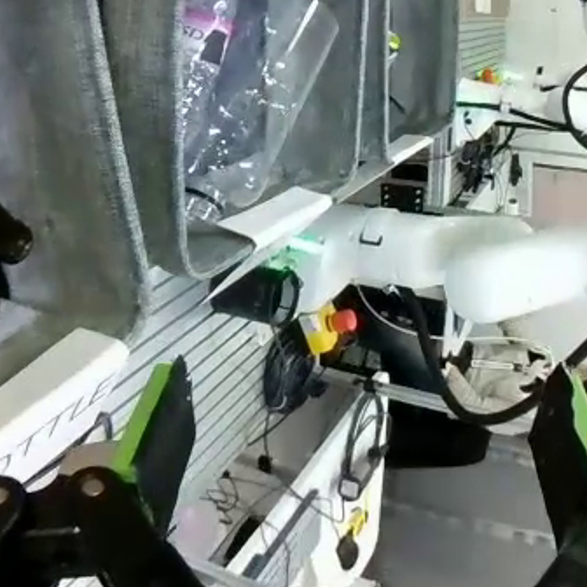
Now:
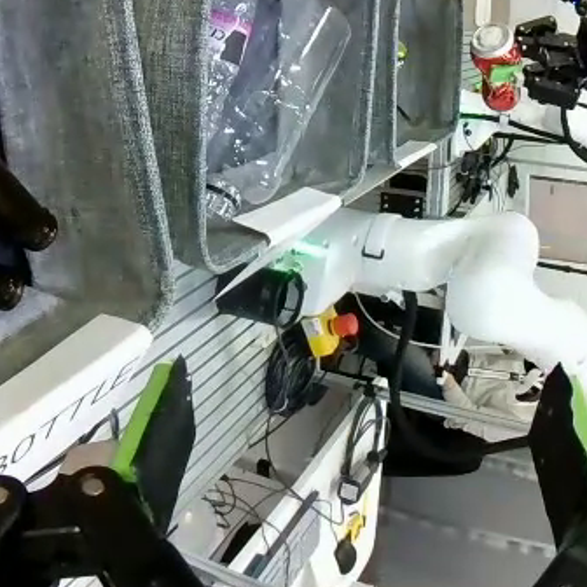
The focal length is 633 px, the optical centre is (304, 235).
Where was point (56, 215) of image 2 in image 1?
[31, 227]
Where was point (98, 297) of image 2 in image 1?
[76, 310]
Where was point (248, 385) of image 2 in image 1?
[246, 383]
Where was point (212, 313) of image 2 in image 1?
[204, 314]
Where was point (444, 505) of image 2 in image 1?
[449, 496]
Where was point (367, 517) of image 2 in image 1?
[369, 513]
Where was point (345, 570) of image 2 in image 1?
[347, 566]
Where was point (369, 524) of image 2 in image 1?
[371, 520]
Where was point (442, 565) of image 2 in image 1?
[448, 555]
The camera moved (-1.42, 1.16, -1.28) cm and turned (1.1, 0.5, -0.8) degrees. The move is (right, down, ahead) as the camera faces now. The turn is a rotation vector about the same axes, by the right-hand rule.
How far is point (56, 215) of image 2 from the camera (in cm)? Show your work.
In image 1: (31, 227)
Lens distortion: too large to triangulate
Depth by eye ≈ 36.5 cm
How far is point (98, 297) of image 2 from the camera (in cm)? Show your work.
In image 1: (76, 310)
Lens distortion: too large to triangulate
Depth by eye ≈ 37.7 cm
